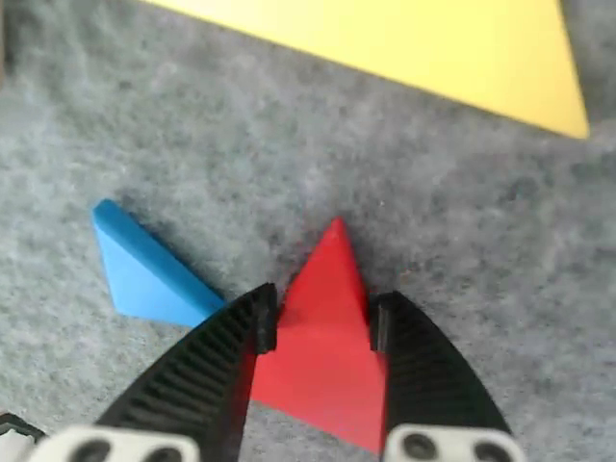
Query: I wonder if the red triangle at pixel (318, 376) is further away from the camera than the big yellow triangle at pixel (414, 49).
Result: Yes
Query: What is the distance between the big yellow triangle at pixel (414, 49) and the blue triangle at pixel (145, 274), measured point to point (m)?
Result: 0.085
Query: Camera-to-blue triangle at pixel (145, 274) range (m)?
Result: 0.116
